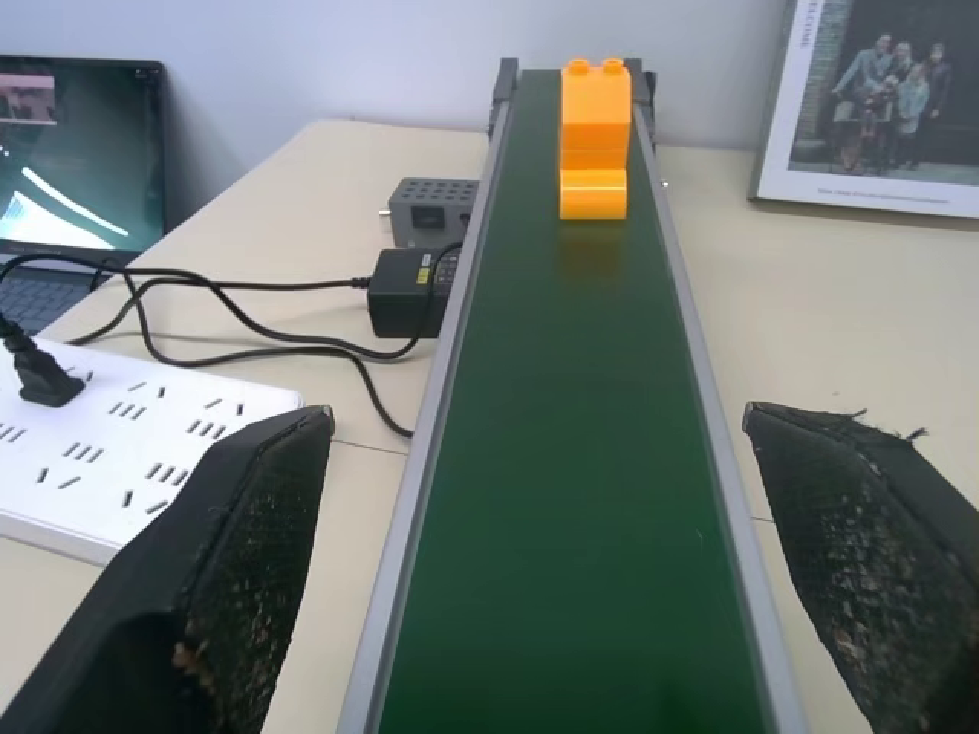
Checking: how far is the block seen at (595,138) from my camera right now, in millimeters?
278 mm or so.
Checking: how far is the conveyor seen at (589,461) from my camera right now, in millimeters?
183 mm or so.
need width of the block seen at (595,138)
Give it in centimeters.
The block seen at (595,138): about 3.1 cm.
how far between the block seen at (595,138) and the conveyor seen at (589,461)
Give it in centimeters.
About 16.6 cm.
